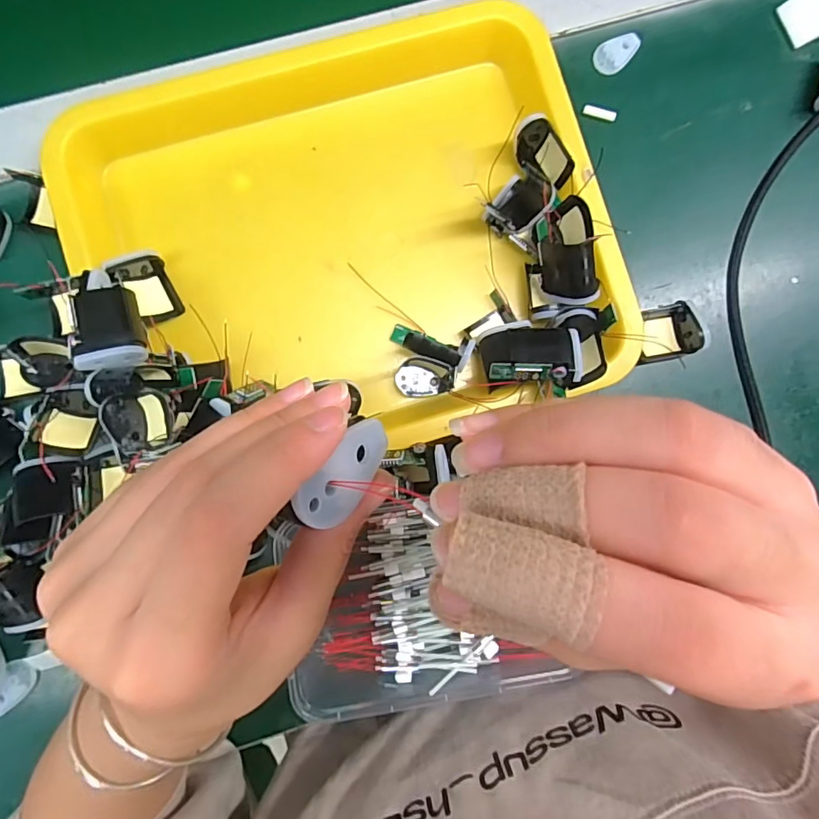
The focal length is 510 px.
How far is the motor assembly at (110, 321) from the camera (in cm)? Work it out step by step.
Edges: (104, 270), (104, 371)
Real size ≈ 5.9 cm
Size in pixels = 371 - 270 = 101 px
Distance from the camera = focal length * real size / size in pixels = 510 * 5.9 / 101 = 29.8 cm
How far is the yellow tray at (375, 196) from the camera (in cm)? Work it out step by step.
Edges: (65, 266), (581, 130)
Real size ≈ 34.4 cm
Size in pixels = sqrt((581 - 65)^2 + (266 - 130)^2) = 534 px
Distance from the camera = focal length * real size / size in pixels = 510 * 34.4 / 534 = 32.9 cm
